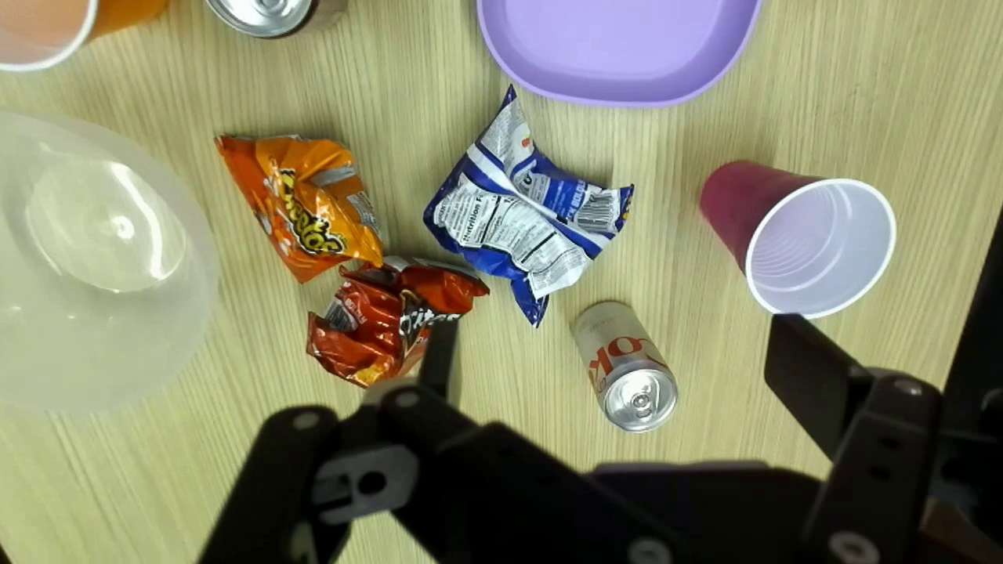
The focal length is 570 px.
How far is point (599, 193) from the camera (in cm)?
41.2
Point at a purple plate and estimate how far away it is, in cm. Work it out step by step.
Location: (635, 53)
Edge pixels: (492, 53), (740, 53)
Span in pixels = 740 − 492 = 248 px
True span ≈ 16.5 cm
Depth = focal length × true span / span in pixels = 570 × 16.5 / 248 = 37.9 cm
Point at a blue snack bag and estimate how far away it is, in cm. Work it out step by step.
Location: (520, 216)
Edge pixels: (463, 157), (591, 262)
Span in pixels = √((591 − 463)² + (262 − 157)²) = 166 px
True span ≈ 11.3 cm
Depth = focal length × true span / span in pixels = 570 × 11.3 / 166 = 38.8 cm
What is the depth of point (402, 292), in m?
0.387
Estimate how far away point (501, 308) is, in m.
0.479
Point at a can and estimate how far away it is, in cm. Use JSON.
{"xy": [631, 378], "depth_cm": 39.5}
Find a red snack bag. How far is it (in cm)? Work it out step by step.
Location: (367, 339)
Edge pixels: (324, 368), (433, 261)
Span in pixels = √((433 − 324)² + (368 − 261)²) = 153 px
True span ≈ 11.2 cm
Depth = focal length × true span / span in pixels = 570 × 11.2 / 153 = 41.7 cm
